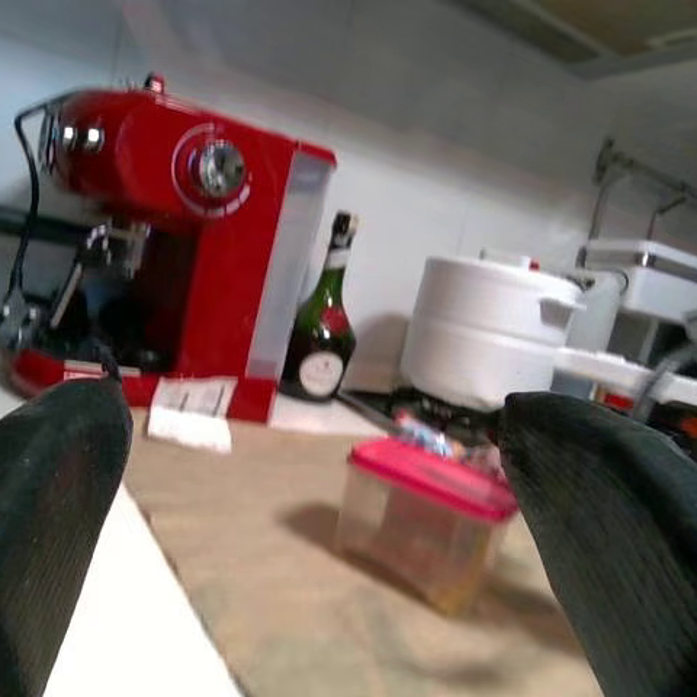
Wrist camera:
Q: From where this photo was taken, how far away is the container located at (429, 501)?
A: 0.310 meters
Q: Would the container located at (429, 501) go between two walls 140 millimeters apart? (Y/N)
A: Y
